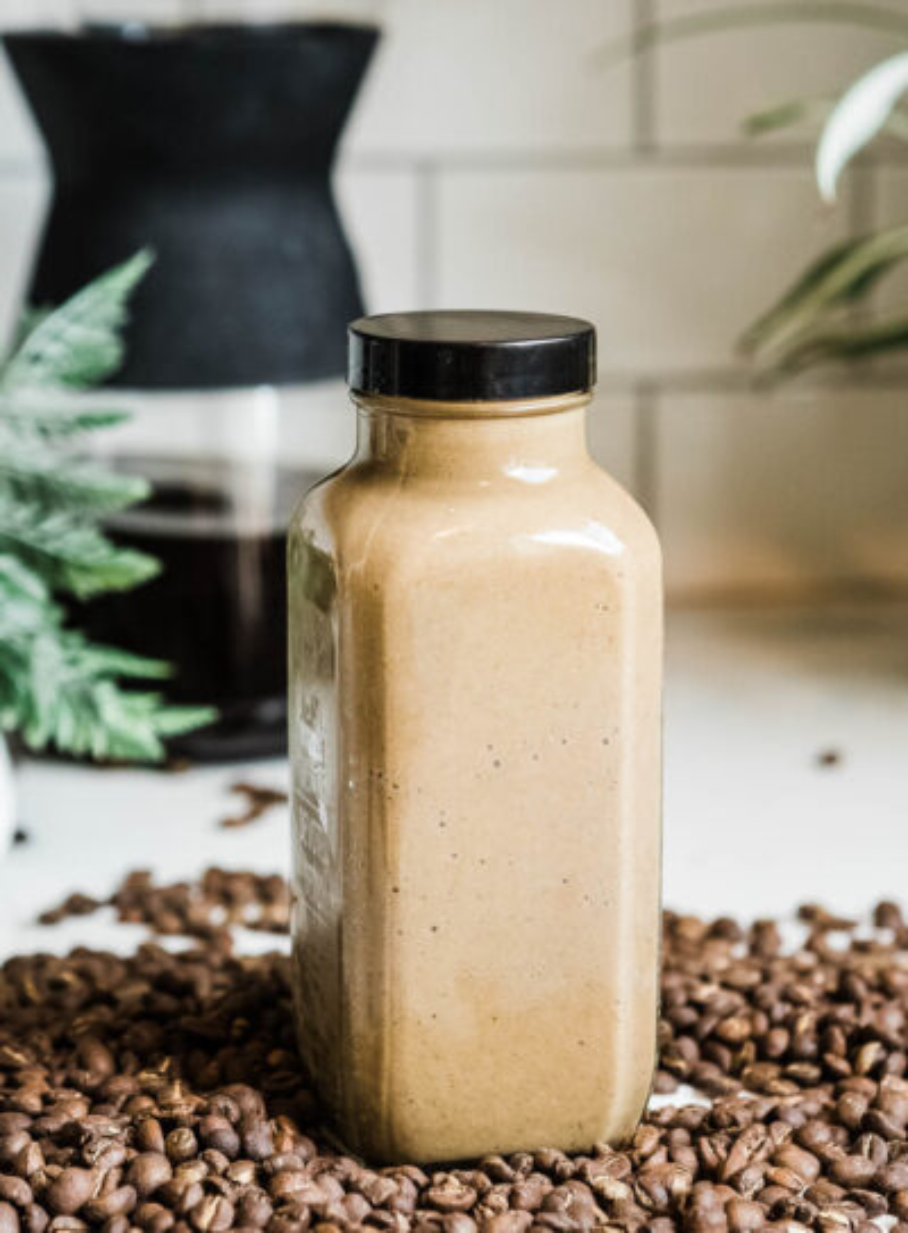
| depth at the glass bottle | 0.587 m |
| farther item, the black bottle lid vs the surface at x=146, y=646 | the surface at x=146, y=646 |
| sensor-to-bottle neck distance | 0.577 m |
| estimated 3D distance, the surface at x=135, y=28 to the surface at x=146, y=646 | 0.177 m |
| true distance the black bottle lid located at x=471, y=355 to the bottle shoulder located at x=477, y=518 | 0.033 m |
| the surface at x=135, y=28 depth from viewpoint | 0.800 m |
